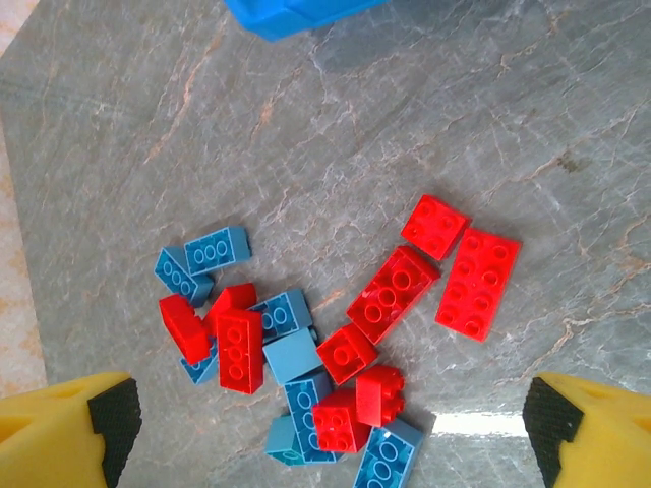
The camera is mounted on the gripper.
Trimming the picture strip by strip from its bottom, does the blue brick at column 394, row 444 survive longer than the red lego at column 484, row 261?
Answer:
no
With a gradient filter shading the lower part of the frame, which of the blue brick at column 394, row 444 or the red lego at column 484, row 261 receives heavier shading?
Answer:
the blue brick
To put the red lego at column 484, row 261 at the image centre by turning the camera, should the camera turn left or right?
Answer:
right
